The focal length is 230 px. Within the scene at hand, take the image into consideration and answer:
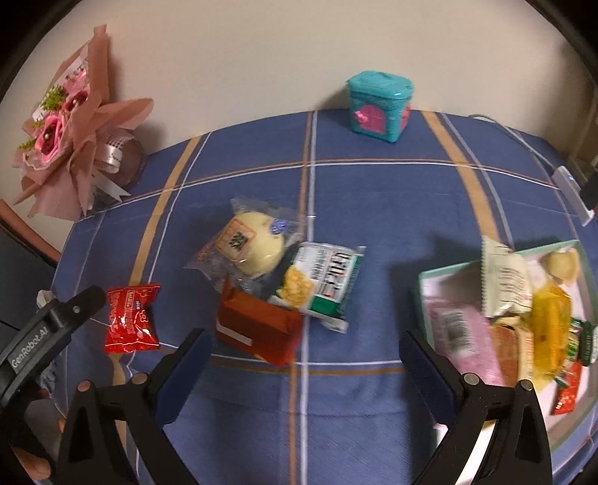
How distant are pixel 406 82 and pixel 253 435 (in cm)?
43.2

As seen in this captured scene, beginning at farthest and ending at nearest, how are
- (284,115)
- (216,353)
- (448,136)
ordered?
1. (284,115)
2. (448,136)
3. (216,353)

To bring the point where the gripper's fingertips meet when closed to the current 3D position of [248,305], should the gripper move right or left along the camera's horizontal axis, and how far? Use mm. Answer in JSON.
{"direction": "left", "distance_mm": 42}

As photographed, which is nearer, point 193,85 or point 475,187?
point 475,187

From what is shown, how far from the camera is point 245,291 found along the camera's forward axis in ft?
0.633

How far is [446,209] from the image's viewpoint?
214 mm

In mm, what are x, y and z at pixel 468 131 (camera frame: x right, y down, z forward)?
(284, -225, 269)

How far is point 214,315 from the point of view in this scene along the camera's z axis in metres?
0.209

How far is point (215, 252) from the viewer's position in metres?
0.186

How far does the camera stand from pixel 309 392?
0.545 feet

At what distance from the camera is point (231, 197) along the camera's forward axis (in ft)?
0.892

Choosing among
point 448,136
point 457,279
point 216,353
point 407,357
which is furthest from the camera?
point 448,136

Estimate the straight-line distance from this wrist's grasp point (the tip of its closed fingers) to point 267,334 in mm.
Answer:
43

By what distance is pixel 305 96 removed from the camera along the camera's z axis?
0.315 meters

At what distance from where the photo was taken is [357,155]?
26.8 cm

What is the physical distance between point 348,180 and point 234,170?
0.521 ft

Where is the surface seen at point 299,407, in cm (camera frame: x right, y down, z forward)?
(-0.3, 11.9, 16.2)

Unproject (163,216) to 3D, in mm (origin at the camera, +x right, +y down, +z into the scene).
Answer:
(-203, -66, 285)

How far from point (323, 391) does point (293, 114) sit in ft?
1.329

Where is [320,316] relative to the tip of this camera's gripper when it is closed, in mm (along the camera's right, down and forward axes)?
(12, 3, 38)

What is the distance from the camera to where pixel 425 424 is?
0.135 metres

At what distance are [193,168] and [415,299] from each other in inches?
14.20

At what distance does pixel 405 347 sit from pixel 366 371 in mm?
87

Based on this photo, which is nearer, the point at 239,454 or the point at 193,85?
the point at 239,454

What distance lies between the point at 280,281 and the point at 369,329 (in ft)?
0.294

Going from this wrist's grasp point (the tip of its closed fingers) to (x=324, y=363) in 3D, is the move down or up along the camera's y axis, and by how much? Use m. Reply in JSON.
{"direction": "down", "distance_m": 0.046}

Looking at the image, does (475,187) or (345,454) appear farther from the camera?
(475,187)
